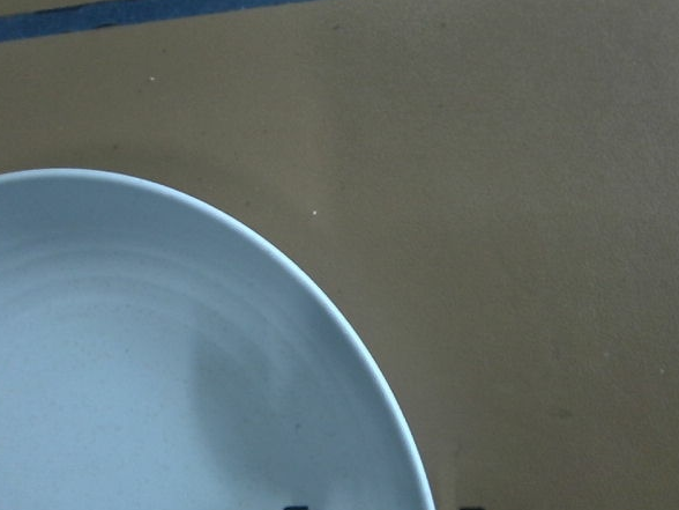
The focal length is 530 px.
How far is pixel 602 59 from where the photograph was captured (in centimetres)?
15.6

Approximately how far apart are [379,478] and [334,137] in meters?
0.101

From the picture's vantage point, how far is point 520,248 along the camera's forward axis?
157 mm

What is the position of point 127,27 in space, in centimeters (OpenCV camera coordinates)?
(-7.4, -7.9, 18.4)

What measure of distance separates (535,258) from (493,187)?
24 mm

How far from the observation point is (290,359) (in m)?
0.157

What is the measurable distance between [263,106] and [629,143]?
0.111 m

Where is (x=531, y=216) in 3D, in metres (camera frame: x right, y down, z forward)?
(0.057, -0.011, 0.157)

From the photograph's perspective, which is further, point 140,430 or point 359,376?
point 140,430

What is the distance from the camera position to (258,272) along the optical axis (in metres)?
0.150

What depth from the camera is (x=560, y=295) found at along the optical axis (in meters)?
0.155

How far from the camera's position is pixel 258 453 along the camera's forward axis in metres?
0.164

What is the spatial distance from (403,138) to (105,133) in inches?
4.04

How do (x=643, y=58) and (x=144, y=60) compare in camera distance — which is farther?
(x=144, y=60)

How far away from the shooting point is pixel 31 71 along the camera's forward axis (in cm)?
19.0

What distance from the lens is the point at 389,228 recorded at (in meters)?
0.165

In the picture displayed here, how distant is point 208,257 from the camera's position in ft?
0.516

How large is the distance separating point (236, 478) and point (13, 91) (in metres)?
0.156

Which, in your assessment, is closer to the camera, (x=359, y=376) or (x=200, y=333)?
(x=359, y=376)

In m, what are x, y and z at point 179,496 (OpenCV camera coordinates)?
(-0.050, 0.076, 0.168)
